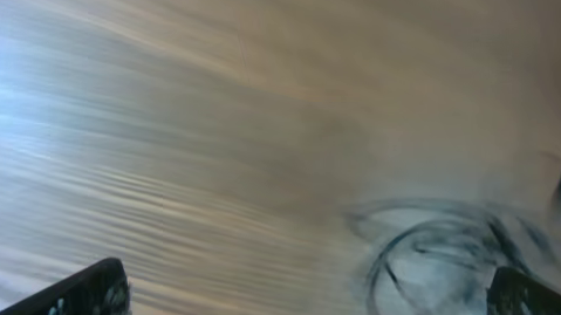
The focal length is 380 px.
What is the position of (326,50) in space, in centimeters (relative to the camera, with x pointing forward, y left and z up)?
(43.7, -5.4, 12.4)

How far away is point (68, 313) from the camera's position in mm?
77

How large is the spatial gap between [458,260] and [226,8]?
404 mm

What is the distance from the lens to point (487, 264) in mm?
470

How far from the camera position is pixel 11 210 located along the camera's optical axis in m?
0.338

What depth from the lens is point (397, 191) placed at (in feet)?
1.454

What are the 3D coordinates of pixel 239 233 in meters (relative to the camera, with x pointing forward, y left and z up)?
(0.388, 0.040, -0.076)

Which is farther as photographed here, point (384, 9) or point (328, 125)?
point (384, 9)

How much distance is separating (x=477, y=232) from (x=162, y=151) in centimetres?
39.2

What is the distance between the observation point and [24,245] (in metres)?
0.338

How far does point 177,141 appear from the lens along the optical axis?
14.99 inches

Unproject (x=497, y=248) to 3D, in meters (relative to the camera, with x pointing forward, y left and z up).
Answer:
(0.477, -0.285, -0.120)

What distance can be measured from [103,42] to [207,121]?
0.121 m

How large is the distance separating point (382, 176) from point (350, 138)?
59 mm

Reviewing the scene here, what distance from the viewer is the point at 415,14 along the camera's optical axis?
47.9 cm

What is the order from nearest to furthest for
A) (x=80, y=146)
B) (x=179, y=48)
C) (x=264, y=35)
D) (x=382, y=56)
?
(x=80, y=146), (x=179, y=48), (x=264, y=35), (x=382, y=56)

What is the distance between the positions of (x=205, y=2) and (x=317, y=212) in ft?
0.830

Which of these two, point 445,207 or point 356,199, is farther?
point 445,207

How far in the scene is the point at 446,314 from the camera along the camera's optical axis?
446 millimetres

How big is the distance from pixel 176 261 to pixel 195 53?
20.7cm

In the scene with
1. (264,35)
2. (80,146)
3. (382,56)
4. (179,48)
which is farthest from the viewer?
(382,56)

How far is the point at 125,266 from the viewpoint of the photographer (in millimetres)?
358

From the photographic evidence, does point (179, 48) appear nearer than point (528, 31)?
Yes
